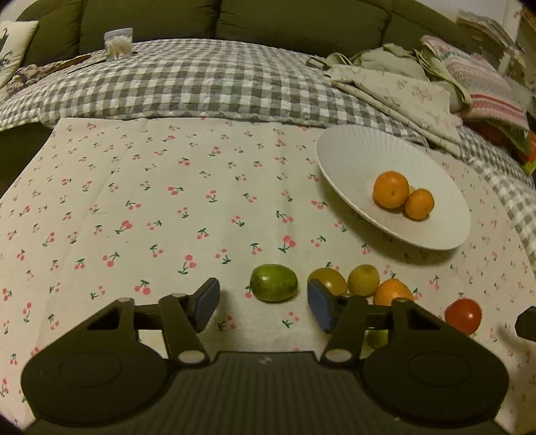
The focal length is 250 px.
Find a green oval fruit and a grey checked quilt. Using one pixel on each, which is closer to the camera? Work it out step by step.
Green oval fruit: at (274, 283), depth ≈ 17.0 cm
Grey checked quilt: at (174, 77), depth ≈ 33.4 cm
Comparison: 17.0 < 33.4
Answer: green oval fruit
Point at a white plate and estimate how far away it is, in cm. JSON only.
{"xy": [352, 154], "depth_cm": 29.8}
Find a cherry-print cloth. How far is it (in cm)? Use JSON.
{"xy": [142, 210], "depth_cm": 22.4}
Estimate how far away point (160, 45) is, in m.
0.549
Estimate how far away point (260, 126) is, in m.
0.346
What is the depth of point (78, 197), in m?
0.221
